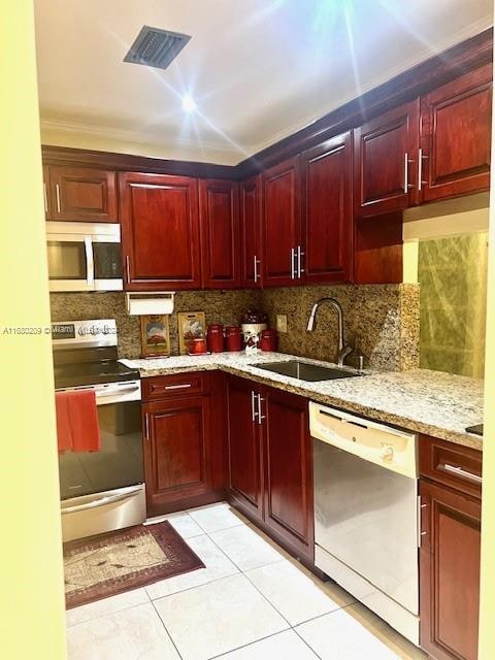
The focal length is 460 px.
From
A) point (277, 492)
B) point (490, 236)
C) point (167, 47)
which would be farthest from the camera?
point (277, 492)

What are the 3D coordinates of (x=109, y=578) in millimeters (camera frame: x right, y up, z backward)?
(-666, -1201, -2246)

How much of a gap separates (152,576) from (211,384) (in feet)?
3.64

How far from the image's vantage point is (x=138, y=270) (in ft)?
9.61

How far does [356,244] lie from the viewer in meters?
2.27

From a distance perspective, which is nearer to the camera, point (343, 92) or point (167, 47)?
point (167, 47)

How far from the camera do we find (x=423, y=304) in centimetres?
245

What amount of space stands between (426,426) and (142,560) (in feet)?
5.46

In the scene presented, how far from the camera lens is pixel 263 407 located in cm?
250

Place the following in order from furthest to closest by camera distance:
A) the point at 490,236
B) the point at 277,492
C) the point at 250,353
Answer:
1. the point at 250,353
2. the point at 277,492
3. the point at 490,236

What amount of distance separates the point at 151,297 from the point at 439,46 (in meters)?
2.11

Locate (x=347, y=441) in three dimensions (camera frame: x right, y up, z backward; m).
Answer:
(0.40, -0.45, -1.87)

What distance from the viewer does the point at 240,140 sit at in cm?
329

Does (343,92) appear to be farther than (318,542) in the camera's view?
Yes

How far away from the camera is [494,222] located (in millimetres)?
651

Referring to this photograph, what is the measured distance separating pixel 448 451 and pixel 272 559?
129 centimetres

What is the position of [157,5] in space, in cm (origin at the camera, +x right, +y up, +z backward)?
(-33, 119, -171)

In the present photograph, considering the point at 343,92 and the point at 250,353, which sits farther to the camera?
the point at 250,353

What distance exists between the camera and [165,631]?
1.88 metres

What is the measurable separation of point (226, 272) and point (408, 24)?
177cm

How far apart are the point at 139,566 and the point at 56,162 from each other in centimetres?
225

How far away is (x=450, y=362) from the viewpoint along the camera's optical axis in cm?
238

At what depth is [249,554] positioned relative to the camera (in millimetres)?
2416
